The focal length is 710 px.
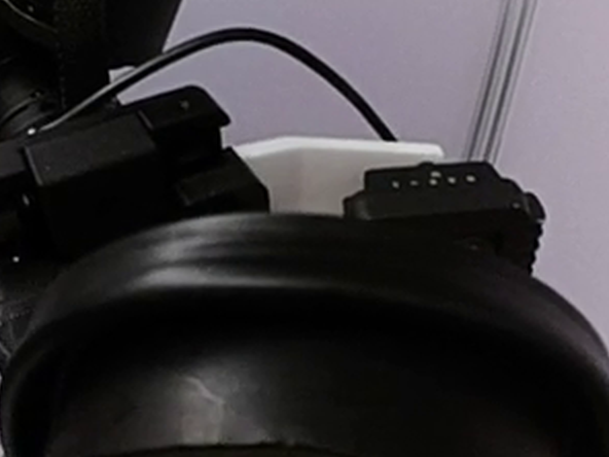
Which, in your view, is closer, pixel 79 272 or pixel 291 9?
pixel 79 272

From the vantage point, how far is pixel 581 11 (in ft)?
2.466

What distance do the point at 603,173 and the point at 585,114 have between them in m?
0.074

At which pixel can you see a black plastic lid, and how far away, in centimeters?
(301, 379), 6.4 centimeters

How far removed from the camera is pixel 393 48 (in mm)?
799

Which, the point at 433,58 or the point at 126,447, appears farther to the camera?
the point at 433,58

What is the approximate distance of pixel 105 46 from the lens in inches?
7.61

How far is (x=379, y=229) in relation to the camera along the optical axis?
0.069 metres

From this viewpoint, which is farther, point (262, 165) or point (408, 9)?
point (408, 9)

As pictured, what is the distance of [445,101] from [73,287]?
83.0 cm

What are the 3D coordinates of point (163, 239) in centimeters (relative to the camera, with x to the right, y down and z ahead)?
(-1.4, 0.1, 7.0)

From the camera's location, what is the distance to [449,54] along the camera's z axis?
836mm

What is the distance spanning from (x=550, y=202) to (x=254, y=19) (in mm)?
399

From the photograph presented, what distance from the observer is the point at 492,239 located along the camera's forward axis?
186mm

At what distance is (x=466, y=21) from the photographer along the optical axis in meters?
0.825

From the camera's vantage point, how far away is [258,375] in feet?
0.211

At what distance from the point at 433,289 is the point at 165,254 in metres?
0.026

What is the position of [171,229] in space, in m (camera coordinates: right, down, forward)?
(-0.013, 0.000, 0.071)
